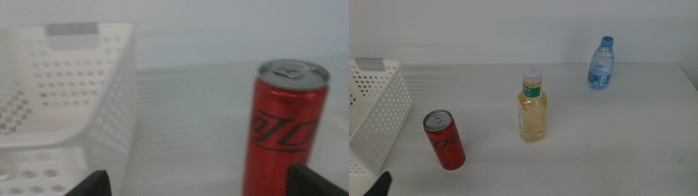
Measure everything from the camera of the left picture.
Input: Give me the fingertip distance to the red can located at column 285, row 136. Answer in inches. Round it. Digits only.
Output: 5
